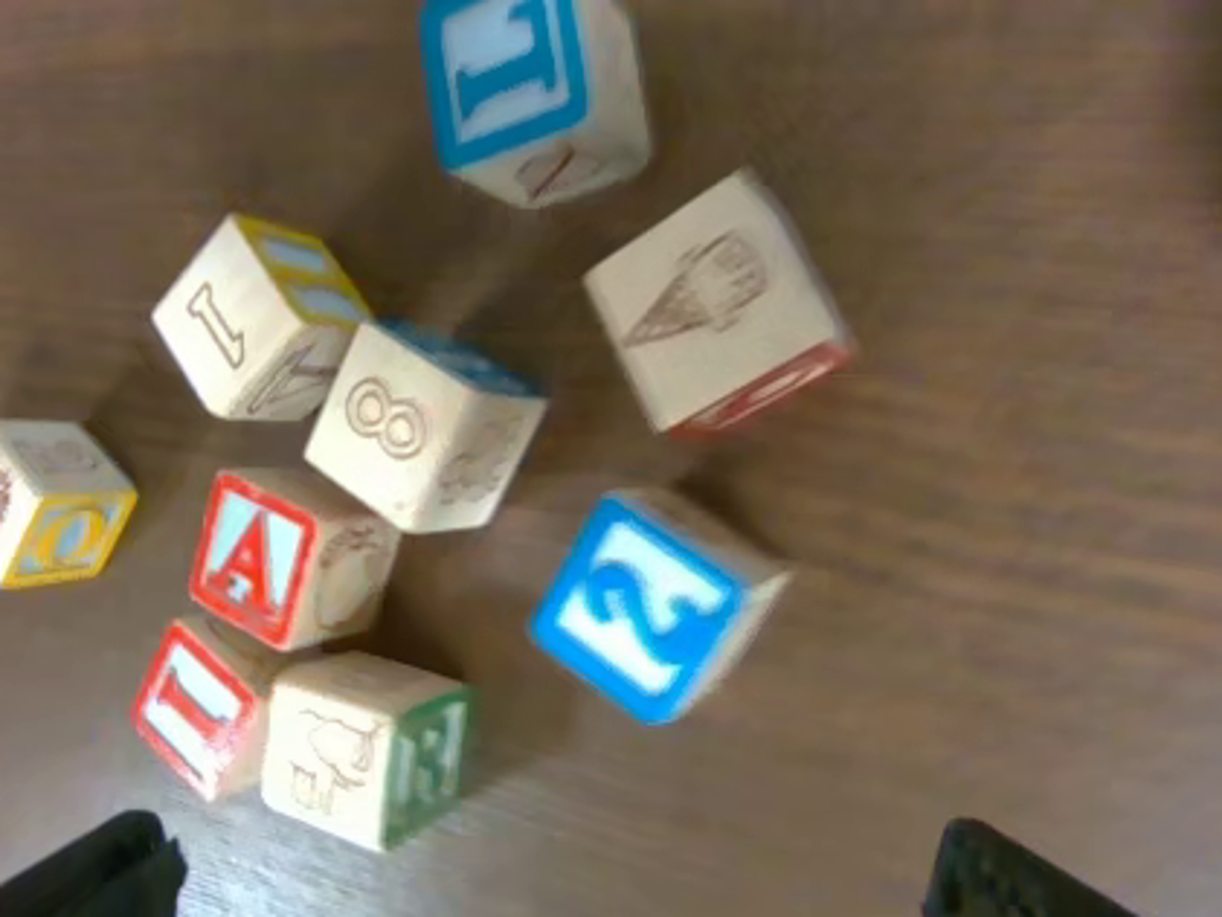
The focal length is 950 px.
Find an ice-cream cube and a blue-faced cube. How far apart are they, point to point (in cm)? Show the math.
Ice-cream cube: at (721, 300), depth ~ 15.5 cm
Blue-faced cube: at (660, 605), depth ~ 16.2 cm
Gap across the image ~ 5.1 cm
Depth gap = 16.2 - 15.5 = 0.7 cm
Total distance = sqrt(gap across the image**2 + depth gap**2) = sqrt(5.1**2 + 0.7**2) = 5.1 cm
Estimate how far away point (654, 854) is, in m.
0.196
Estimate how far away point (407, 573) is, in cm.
22.2
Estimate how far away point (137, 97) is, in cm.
25.5
